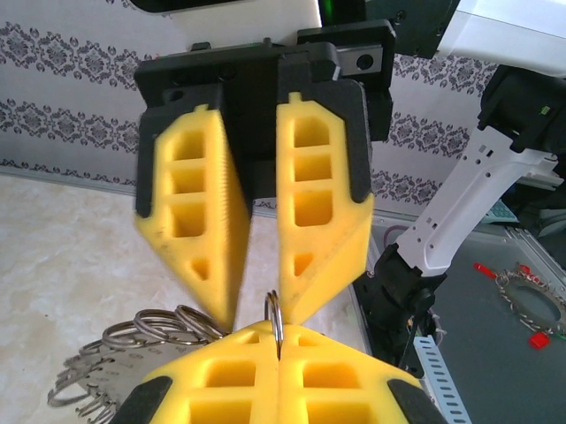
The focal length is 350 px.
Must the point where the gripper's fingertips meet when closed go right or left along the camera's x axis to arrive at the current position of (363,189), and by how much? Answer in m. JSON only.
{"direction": "right", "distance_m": 0.022}

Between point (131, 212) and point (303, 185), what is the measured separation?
1.971 ft

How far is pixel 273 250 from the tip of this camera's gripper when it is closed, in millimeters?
552

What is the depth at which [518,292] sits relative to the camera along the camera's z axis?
0.712 m

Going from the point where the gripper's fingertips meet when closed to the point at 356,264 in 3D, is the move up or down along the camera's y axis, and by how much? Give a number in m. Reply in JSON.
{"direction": "up", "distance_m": 0.020}

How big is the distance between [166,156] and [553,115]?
0.373 meters

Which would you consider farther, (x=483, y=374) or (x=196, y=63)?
(x=483, y=374)

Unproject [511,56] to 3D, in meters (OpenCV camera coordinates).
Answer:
(0.178, -0.120, 0.262)

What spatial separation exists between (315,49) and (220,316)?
0.090m

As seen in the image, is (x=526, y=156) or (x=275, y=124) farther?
(x=526, y=156)

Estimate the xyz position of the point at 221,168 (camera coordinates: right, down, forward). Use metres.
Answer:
(-0.017, -0.014, 0.104)

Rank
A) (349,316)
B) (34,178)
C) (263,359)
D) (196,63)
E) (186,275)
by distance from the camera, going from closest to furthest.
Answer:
(263,359), (186,275), (196,63), (349,316), (34,178)

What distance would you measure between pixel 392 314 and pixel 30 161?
0.753 meters

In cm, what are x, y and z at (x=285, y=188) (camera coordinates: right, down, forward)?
(0.2, -0.7, 9.6)

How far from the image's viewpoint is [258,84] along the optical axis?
0.405 ft

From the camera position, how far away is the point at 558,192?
1254mm

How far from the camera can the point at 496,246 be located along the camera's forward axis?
0.839 m

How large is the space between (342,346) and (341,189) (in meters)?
0.040

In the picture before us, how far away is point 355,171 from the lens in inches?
3.74

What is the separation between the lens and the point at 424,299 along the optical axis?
0.477m

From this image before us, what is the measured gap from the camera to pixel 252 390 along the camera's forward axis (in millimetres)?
61

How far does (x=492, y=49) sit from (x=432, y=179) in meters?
0.579

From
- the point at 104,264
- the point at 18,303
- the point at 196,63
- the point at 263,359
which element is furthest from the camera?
the point at 104,264

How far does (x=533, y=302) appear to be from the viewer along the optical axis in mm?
698

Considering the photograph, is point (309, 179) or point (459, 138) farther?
point (459, 138)

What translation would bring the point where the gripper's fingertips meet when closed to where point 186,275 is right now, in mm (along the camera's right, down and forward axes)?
(-25, -18, -1)

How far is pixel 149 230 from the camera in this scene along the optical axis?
0.321ft
